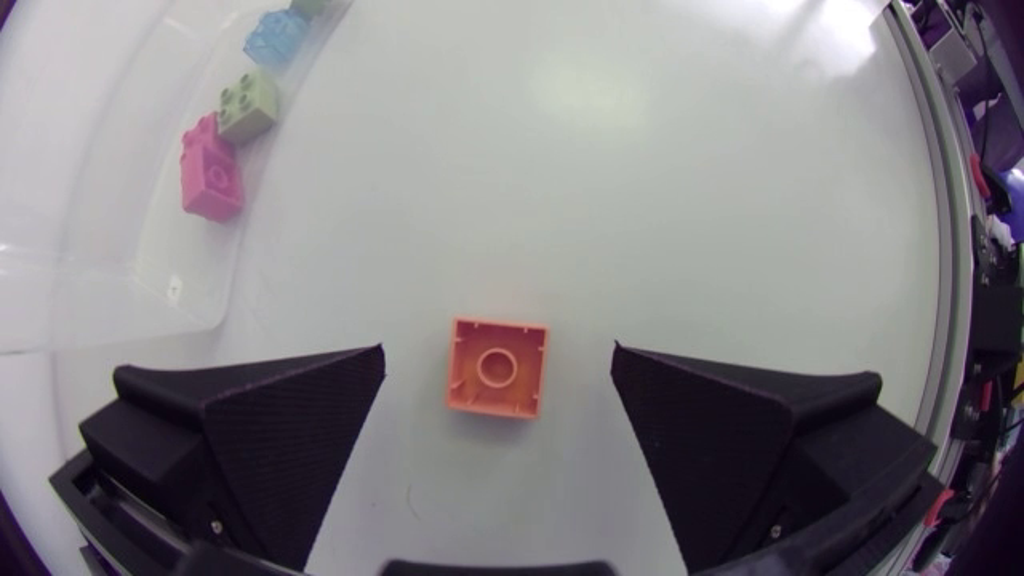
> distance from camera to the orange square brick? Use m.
0.120
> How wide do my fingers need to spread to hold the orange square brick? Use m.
0.031
